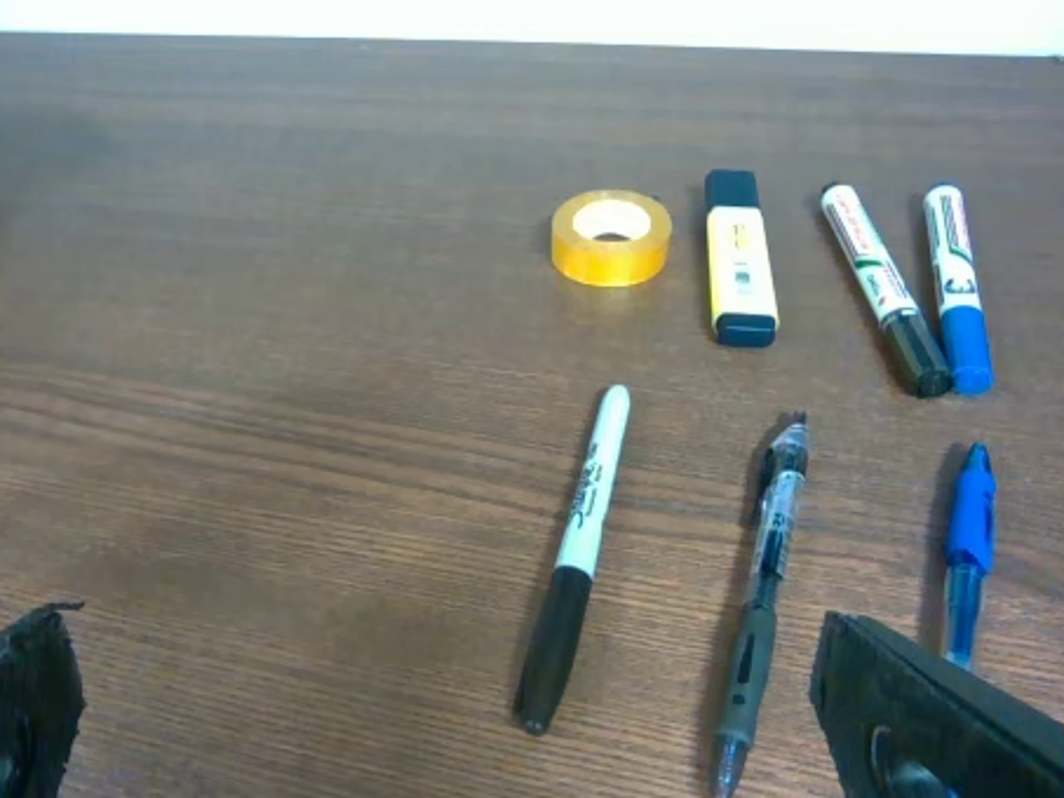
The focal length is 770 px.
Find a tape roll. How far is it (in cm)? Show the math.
Position in the image: (614, 224)
Opposite edges: (553, 238), (668, 238)
Size in pixels = 668 - 553 = 115 px
Physical size ~ 5.2 cm
Depth = focal length * physical size / size in pixels = 770 * 5.2 / 115 = 34.8 cm
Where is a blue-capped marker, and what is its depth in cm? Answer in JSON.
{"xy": [968, 540], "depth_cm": 23.5}
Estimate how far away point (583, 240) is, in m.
0.35
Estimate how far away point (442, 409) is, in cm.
30.4
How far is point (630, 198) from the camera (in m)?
0.37
